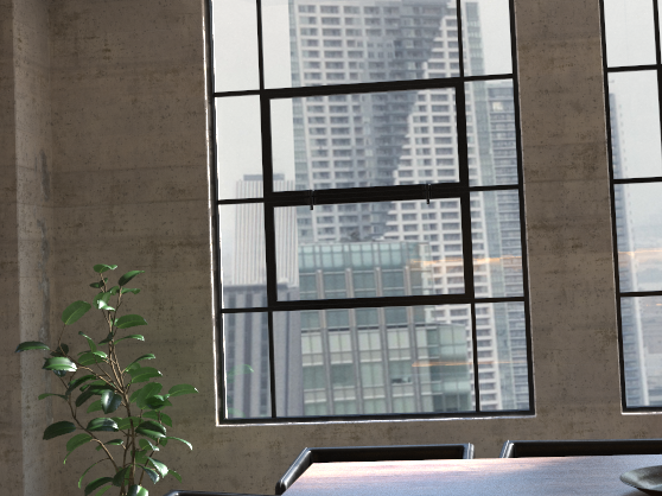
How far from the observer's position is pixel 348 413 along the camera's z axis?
595 centimetres

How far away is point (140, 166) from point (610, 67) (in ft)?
8.93

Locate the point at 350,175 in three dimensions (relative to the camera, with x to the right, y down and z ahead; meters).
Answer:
(0.11, -0.42, 5.98)

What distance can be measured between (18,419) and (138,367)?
0.68 meters

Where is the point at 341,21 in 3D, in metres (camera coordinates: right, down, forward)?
(0.06, -1.30, 6.01)

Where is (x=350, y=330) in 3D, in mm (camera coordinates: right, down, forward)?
(112, 465, 5958)

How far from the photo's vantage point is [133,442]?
18.0 ft

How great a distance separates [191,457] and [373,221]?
1677 millimetres

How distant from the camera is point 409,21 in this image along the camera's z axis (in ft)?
19.5

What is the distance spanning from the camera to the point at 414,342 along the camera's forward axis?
5896 millimetres

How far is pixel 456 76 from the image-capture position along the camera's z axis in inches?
232

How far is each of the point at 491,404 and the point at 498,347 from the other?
317 mm

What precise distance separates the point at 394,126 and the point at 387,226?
1.86 feet

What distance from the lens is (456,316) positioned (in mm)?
5864

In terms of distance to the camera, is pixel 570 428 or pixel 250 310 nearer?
pixel 570 428

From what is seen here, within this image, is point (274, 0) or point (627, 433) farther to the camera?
point (274, 0)

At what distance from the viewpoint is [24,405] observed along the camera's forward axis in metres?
5.74

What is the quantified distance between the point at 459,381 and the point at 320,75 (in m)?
1.91

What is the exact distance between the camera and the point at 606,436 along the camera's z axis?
5645mm

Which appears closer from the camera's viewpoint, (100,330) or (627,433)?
(627,433)

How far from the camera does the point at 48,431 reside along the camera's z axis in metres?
5.55
